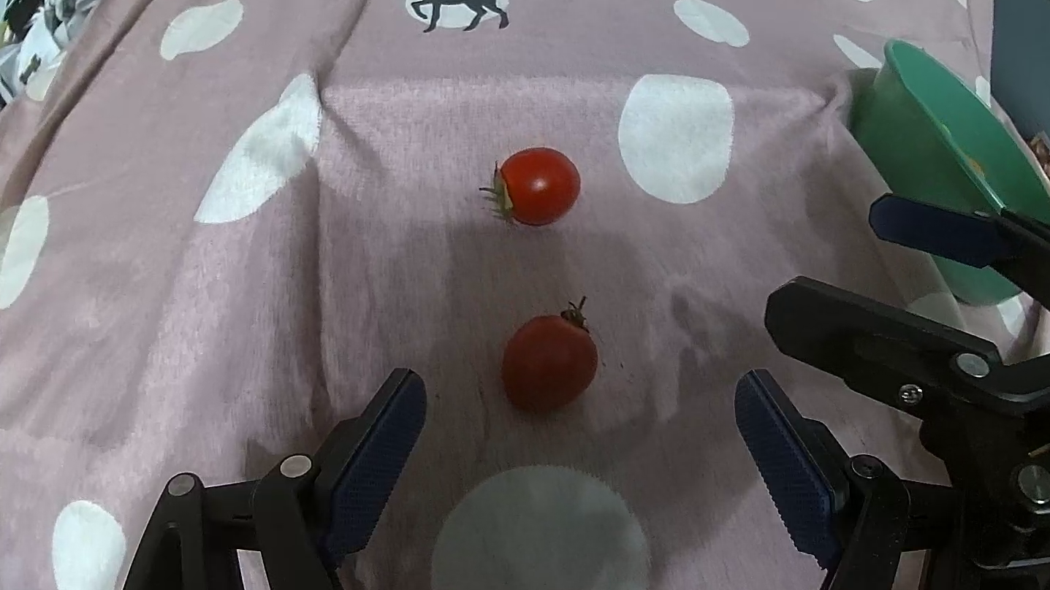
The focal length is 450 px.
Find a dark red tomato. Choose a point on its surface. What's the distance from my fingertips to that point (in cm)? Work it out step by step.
Where the fingertips would meet: at (580, 368), depth ≈ 13.1 cm
Dark red tomato: at (549, 357), depth ≈ 12.8 cm
Ahead = object depth − fingertip depth = 12.8 − 13.1 = -0.3 cm
Right of the fingertips ≈ -0.9 cm
Down from the fingertips ≈ -0.4 cm
Total distance = √(ahead² + right² + down²) = √((-0.3)² + (-0.9)² + (-0.4)²) = 1.0 cm
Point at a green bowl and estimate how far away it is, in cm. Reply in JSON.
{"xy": [927, 133], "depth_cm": 17.9}
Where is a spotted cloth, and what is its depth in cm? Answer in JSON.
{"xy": [245, 218], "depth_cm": 11.7}
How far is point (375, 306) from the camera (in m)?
0.139
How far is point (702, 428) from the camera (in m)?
0.146
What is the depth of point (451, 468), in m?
0.120
